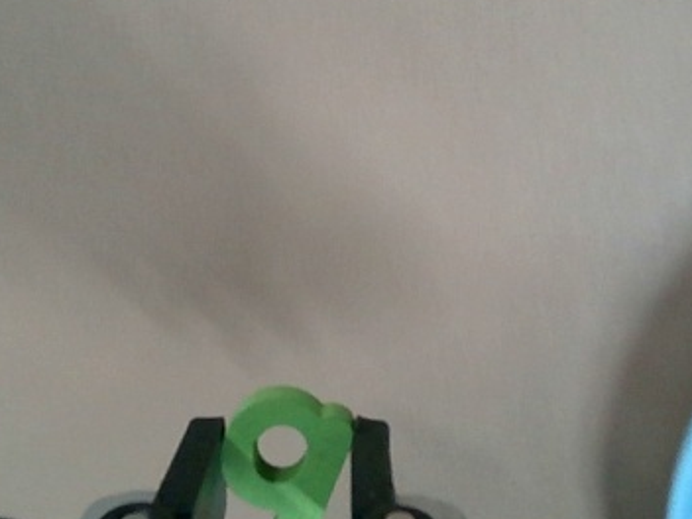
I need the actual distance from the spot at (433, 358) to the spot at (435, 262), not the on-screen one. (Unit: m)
0.027 meters

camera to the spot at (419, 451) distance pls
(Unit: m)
0.217 meters

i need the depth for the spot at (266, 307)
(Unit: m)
0.211 meters

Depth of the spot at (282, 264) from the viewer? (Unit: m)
0.207 meters

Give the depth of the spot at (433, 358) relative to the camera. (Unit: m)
0.209 meters

